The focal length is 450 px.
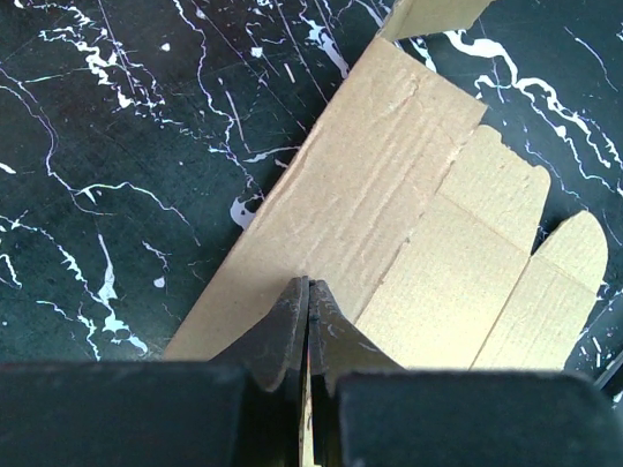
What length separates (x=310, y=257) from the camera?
6.11 inches

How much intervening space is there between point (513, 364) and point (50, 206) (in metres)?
0.271

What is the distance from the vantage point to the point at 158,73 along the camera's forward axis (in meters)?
0.239

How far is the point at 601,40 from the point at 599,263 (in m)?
0.145

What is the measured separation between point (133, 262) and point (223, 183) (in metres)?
0.062

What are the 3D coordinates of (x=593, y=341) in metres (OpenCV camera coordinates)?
(0.181, 0.070, 0.286)

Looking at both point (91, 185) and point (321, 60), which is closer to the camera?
point (91, 185)

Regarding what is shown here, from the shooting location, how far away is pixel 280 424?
4.8 centimetres

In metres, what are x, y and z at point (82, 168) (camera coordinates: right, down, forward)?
(-0.118, -0.033, 0.231)

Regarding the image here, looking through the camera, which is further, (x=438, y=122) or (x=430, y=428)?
(x=438, y=122)

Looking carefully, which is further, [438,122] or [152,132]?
[152,132]

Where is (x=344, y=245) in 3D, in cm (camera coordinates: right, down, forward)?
(1.1, 0.4, 15.6)

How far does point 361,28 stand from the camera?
0.260 metres

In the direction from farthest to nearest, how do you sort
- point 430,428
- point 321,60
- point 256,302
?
point 321,60
point 256,302
point 430,428

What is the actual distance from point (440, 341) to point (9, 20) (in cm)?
28.7

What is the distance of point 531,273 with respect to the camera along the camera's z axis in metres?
0.268

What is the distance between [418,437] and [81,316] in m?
0.235

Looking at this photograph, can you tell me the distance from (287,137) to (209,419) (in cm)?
22.8

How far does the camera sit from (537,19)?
281 mm

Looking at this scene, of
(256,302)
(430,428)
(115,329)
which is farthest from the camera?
(115,329)

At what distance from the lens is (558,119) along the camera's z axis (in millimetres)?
280

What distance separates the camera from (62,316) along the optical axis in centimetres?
22.6

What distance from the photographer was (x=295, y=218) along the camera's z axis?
0.156m
